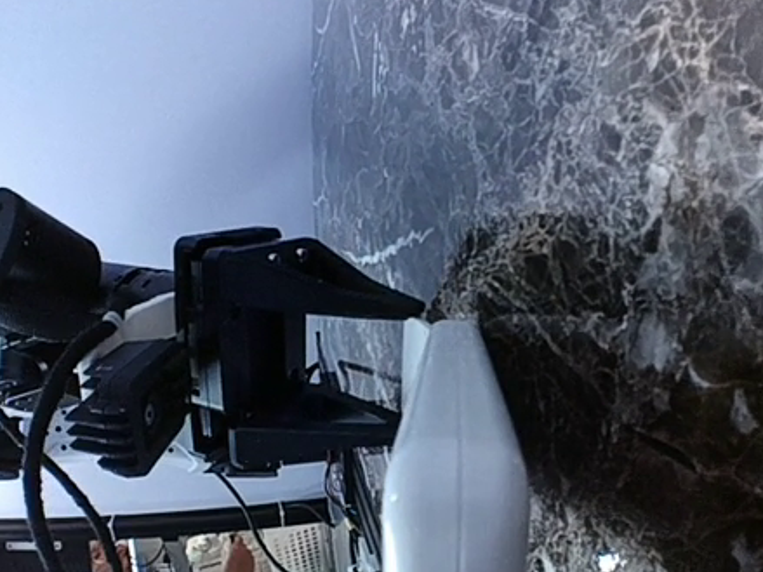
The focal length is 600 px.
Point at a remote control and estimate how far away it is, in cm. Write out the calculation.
Pixel: (452, 505)
Edge pixels: (381, 515), (527, 515)
Span in pixels = 527 - 381 = 146 px
Physical span ≈ 1.6 cm
Distance from the camera = focal length × physical span / span in pixels = 600 × 1.6 / 146 = 6.6 cm
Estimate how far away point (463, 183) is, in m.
0.19
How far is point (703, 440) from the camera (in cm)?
8.9
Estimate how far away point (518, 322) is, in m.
0.16
